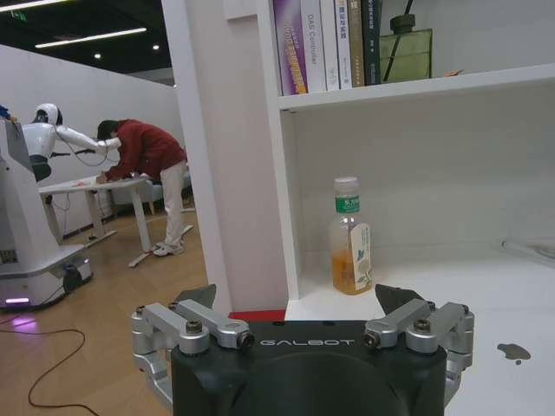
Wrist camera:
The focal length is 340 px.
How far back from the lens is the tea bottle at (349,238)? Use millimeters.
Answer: approximately 572 millimeters
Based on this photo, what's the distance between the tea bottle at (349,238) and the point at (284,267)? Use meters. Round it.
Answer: approximately 0.32 meters
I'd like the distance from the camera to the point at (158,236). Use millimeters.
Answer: approximately 3846 millimeters
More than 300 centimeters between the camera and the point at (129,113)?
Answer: yes
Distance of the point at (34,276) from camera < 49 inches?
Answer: no
